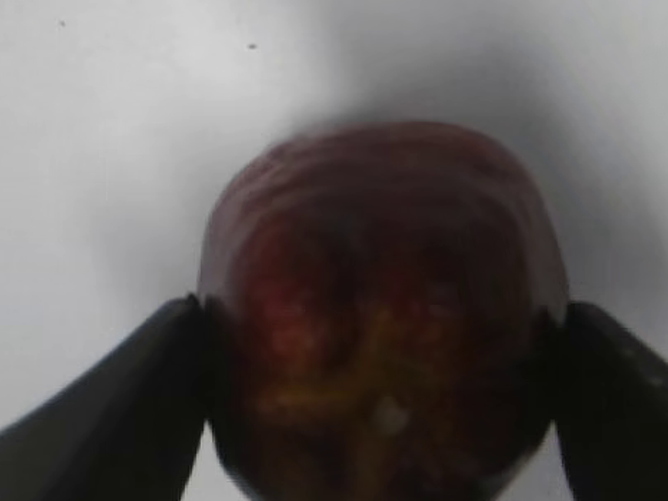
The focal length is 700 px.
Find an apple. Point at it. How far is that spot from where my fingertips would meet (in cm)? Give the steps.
Where the fingertips would meet: at (377, 352), depth: about 12.0 cm
Apple: at (384, 284), depth: about 9.5 cm
Forward = object depth - fingertip depth = 9.5 - 12.0 = -2.5 cm
Right of the fingertips: about 0.1 cm
Down from the fingertips: about -1.6 cm
Total distance = sqrt(forward^2 + right^2 + down^2) = sqrt((-2.5)^2 + 0.1^2 + (-1.6)^2) = 3.0 cm
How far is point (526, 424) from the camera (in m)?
0.103
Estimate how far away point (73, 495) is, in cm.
7.1
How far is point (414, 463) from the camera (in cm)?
9.6
